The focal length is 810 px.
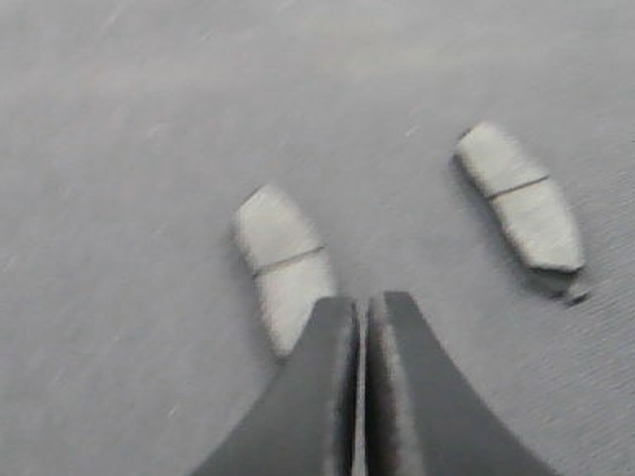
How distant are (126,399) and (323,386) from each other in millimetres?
279

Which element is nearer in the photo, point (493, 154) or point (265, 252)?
point (265, 252)

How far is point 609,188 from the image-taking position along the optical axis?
16.50 inches

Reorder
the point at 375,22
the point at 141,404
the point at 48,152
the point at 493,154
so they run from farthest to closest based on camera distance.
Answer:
1. the point at 375,22
2. the point at 48,152
3. the point at 493,154
4. the point at 141,404

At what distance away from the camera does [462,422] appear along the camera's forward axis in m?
0.090

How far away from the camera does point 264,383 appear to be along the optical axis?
361 millimetres

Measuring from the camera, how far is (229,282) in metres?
0.394

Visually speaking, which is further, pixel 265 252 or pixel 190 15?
pixel 190 15

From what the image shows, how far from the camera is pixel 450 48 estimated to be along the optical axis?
1.622 feet

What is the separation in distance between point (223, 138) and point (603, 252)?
0.212m

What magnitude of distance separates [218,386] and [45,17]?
0.300m

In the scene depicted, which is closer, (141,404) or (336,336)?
(336,336)

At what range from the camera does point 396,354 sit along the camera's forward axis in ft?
0.349

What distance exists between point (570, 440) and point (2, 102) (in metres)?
0.358

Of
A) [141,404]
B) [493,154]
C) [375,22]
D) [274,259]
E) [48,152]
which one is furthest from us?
[375,22]

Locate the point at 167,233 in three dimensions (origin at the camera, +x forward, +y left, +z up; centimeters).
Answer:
(41.4, 7.5, 0.3)

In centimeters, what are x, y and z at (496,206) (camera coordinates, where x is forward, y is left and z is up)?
(40.2, -9.0, 1.5)

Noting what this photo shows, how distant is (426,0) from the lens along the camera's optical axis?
52.6 cm

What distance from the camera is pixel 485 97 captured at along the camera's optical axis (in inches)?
18.35

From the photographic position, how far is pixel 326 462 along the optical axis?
84mm

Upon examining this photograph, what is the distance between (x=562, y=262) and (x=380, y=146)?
12.2cm

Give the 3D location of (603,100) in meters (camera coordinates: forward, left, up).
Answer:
(0.460, -0.167, 0.080)
